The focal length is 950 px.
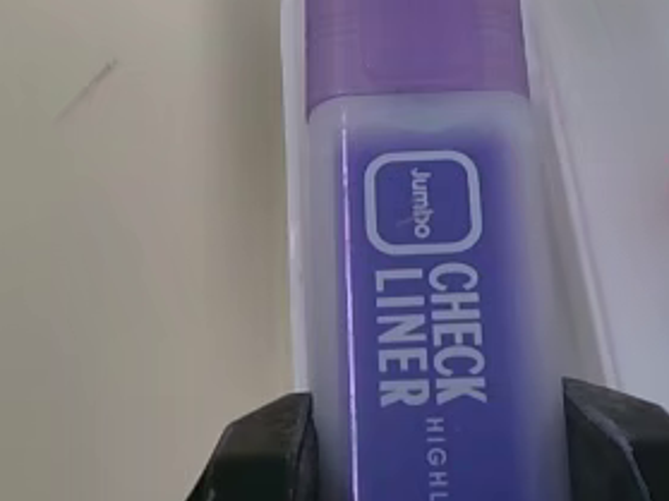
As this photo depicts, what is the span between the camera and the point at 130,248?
155 millimetres

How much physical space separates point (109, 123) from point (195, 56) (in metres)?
0.02

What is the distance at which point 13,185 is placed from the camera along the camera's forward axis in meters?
0.17

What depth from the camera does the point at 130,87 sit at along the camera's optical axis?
17.4cm

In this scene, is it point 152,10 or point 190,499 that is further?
point 152,10

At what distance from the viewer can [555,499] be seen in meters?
0.08

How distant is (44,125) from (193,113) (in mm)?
28

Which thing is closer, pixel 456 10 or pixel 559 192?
pixel 456 10

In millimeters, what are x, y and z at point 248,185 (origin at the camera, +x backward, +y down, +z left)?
(-158, -10, 14)

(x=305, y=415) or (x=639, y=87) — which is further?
(x=639, y=87)

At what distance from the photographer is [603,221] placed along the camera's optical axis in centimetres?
14.4

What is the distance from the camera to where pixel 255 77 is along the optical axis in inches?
6.72

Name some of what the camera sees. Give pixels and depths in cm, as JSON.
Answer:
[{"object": "purple marker", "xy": [430, 463], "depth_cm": 8.5}]

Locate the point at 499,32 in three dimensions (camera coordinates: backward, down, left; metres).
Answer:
(-0.106, -0.024, -0.018)

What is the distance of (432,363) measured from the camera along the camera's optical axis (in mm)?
90

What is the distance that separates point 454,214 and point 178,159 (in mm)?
78

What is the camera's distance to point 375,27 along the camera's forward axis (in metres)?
0.11
